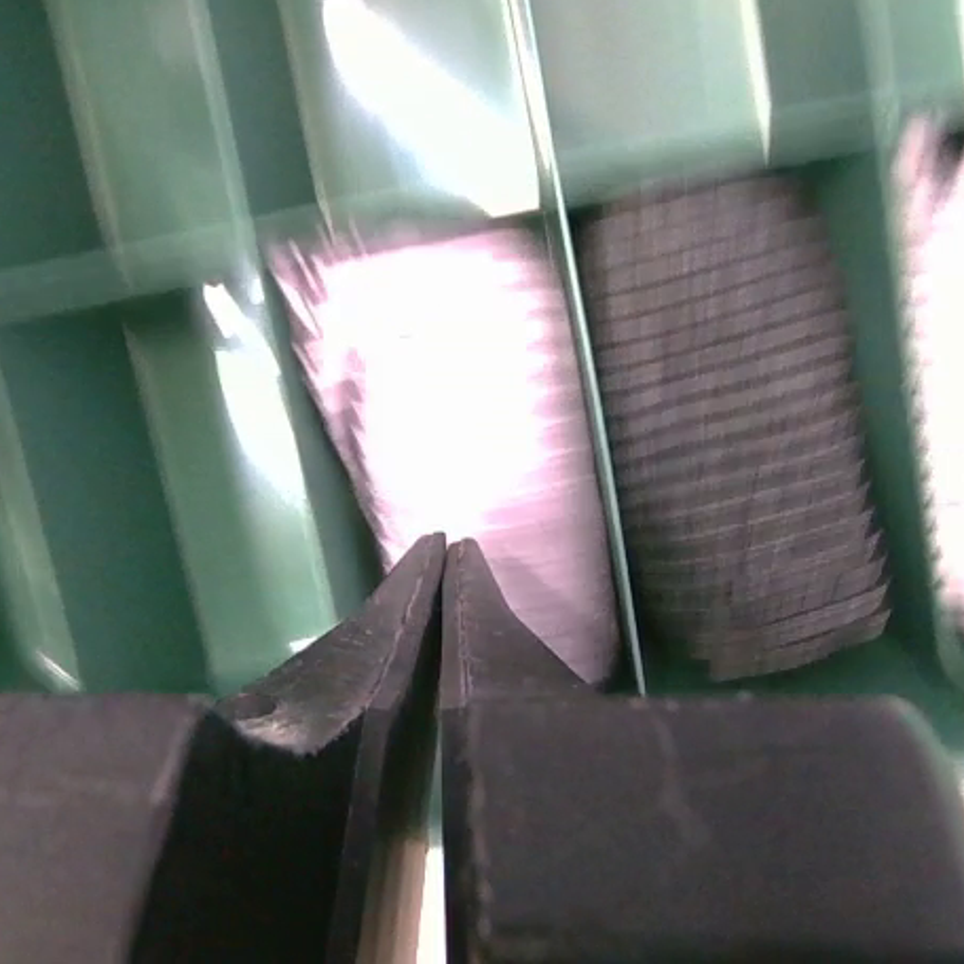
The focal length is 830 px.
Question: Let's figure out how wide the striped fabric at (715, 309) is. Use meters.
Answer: Approx. 0.051 m.

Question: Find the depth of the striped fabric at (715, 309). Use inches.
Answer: Approx. 6.4 in.

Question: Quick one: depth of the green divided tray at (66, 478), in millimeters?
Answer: Approx. 187 mm.

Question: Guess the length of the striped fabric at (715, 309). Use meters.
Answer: Approx. 0.096 m.

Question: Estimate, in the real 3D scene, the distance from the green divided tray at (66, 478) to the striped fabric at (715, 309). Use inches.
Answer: Approx. 5.7 in.

